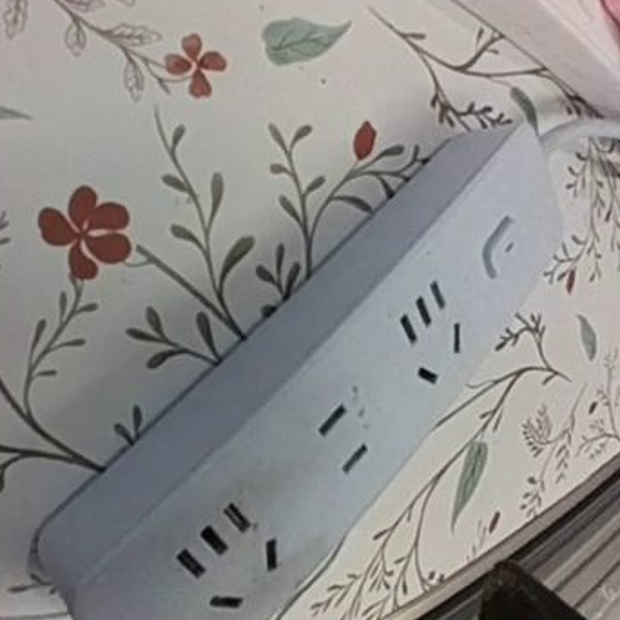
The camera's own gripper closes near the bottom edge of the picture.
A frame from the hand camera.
For a straight-on approach to the pale blue power strip, shift the end effector 2.0 centimetres to the right and 1.1 centimetres up.
Along where the gripper points, the separation between its tips and the pale blue power strip is 4.2 centimetres.
